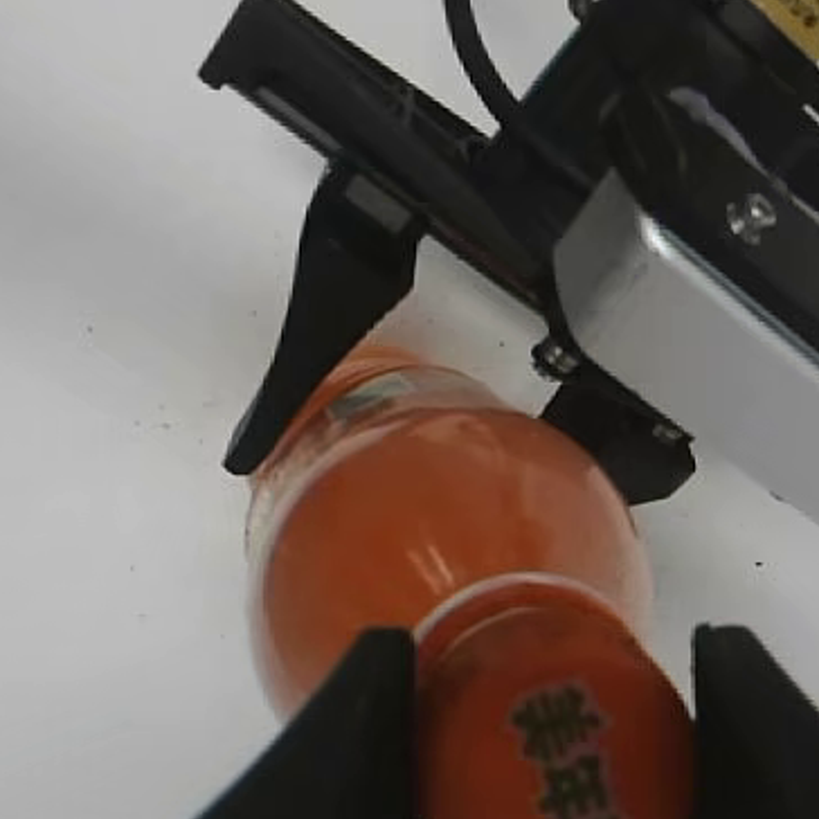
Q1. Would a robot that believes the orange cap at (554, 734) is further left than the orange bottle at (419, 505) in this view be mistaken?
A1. yes

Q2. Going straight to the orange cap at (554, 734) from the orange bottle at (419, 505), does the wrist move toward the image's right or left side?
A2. right

